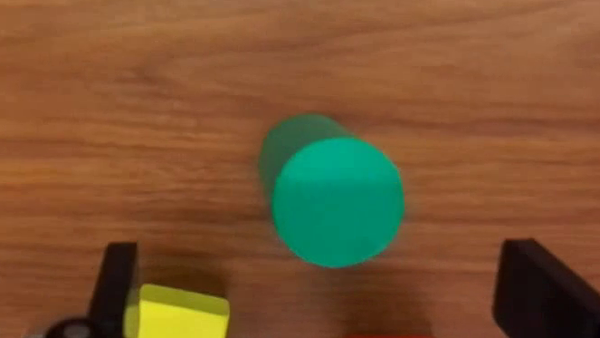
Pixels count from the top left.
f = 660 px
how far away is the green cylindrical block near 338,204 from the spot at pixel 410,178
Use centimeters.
6.5 centimeters or so.
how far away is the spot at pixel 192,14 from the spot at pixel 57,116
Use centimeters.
5.3 centimeters or so.
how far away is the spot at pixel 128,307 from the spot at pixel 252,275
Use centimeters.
9.3 centimeters or so.
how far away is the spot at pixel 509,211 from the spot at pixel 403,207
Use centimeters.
7.4 centimeters or so.
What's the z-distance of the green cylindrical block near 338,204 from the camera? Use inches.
Somewhere near 6.1 inches.
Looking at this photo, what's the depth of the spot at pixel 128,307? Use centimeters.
The depth is 12.4 centimeters.
